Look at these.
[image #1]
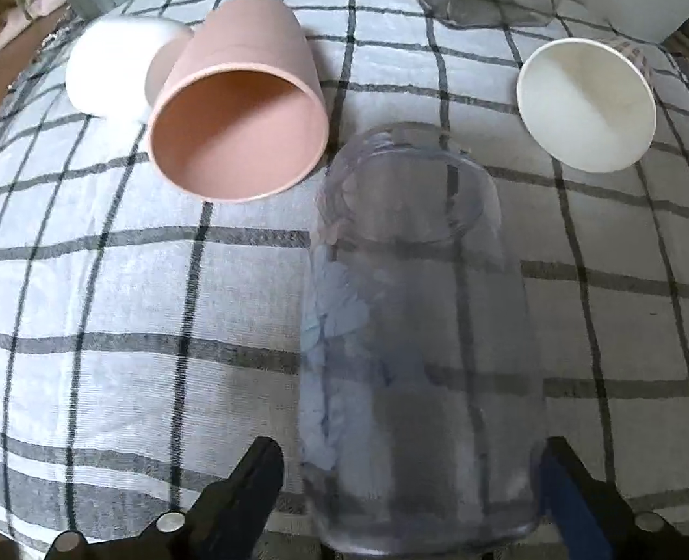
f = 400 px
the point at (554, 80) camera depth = 16.1 cm
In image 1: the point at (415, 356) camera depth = 9.7 cm
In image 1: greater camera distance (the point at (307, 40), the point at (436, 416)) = the point at (307, 40)
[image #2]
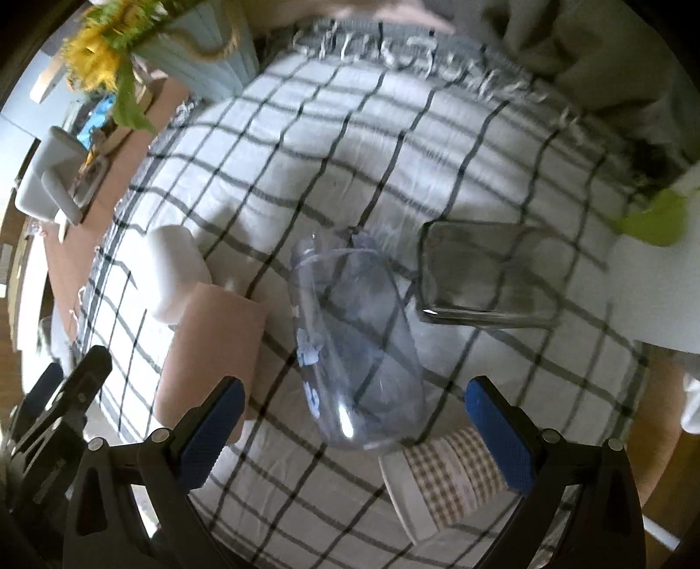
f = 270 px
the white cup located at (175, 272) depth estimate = 16.8 cm
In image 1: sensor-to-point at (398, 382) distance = 9.5 cm
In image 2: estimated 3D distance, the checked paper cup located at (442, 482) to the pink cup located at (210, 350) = 15.8 cm
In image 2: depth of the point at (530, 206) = 18.5 cm
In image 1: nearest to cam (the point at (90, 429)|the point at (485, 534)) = the point at (485, 534)
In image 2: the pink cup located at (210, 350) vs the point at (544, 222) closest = the pink cup located at (210, 350)
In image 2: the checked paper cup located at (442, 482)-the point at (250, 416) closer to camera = the checked paper cup located at (442, 482)
